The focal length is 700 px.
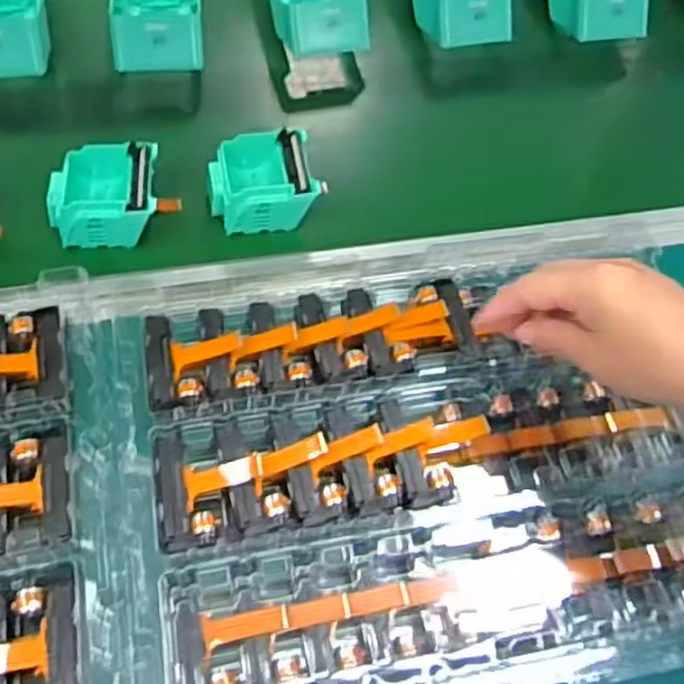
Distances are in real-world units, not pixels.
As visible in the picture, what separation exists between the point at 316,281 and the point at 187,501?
0.585 ft

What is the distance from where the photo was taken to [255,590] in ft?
1.237

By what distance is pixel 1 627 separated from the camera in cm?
34.6

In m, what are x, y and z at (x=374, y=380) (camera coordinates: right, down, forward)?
(0.019, 0.024, 0.435)

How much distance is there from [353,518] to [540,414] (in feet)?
0.499

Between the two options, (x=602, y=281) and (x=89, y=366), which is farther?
(x=89, y=366)

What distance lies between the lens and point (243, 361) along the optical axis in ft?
1.424

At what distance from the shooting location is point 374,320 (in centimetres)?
45.2

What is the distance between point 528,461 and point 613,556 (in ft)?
0.229

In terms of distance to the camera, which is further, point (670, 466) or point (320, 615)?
point (670, 466)

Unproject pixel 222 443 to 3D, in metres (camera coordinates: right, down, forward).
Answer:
(-0.070, 0.059, 0.404)

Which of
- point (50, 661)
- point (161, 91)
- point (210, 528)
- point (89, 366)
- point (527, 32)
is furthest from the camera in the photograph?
point (527, 32)

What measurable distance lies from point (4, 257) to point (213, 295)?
0.605ft

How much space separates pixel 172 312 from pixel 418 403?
0.167m

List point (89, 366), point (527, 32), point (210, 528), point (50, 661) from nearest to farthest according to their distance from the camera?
point (50, 661)
point (210, 528)
point (89, 366)
point (527, 32)

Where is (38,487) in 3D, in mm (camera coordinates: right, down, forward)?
(-169, 81, 382)

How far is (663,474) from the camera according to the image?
0.444 meters

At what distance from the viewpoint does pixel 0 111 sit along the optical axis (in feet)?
2.042

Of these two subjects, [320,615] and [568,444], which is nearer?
[320,615]

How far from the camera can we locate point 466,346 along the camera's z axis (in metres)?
0.454

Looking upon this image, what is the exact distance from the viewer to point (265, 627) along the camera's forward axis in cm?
37.5

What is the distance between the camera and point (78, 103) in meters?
0.638

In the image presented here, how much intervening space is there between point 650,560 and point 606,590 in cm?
3.4
